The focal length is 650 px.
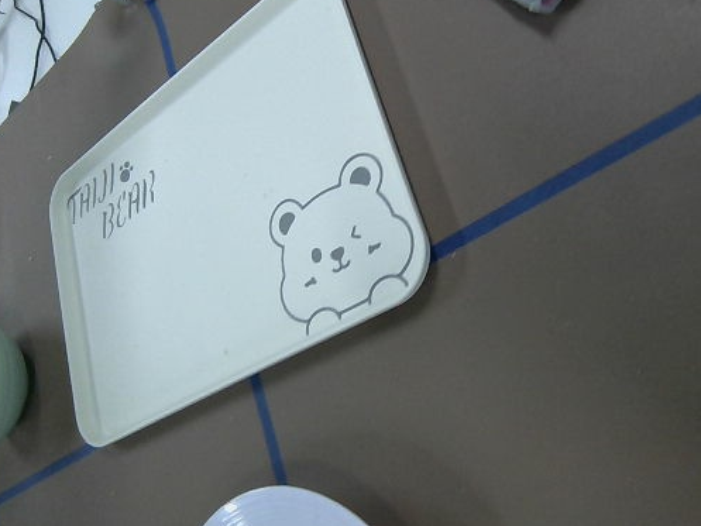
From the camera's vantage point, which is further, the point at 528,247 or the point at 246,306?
the point at 246,306

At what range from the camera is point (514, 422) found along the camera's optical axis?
33.5cm

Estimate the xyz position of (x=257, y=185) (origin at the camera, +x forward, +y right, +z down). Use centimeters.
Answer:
(48.4, -6.9, -5.7)

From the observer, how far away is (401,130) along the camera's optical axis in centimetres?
40.5

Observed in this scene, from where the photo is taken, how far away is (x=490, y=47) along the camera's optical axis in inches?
14.46

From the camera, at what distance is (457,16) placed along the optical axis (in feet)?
1.26

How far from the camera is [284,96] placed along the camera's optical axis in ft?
1.56

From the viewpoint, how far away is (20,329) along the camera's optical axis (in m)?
0.70

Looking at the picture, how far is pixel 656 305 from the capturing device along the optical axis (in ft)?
0.97

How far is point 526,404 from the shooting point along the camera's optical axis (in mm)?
332

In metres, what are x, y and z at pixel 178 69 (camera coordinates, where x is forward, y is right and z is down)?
(0.572, -0.150, -0.169)

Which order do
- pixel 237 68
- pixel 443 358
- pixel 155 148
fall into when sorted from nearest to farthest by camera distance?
pixel 443 358, pixel 237 68, pixel 155 148

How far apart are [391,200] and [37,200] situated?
18.96 inches

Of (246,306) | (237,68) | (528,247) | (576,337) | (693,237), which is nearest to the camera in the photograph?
(693,237)

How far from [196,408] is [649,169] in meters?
0.36

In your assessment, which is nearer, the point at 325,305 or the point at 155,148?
the point at 325,305

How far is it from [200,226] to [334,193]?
0.14 metres

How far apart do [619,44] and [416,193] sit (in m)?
0.14

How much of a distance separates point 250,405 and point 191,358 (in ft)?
0.24

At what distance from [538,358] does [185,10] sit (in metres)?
0.44

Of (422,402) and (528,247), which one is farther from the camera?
(422,402)

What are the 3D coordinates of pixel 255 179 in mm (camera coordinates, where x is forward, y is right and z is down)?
(486, -70, -62)

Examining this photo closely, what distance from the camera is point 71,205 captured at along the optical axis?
0.66 m
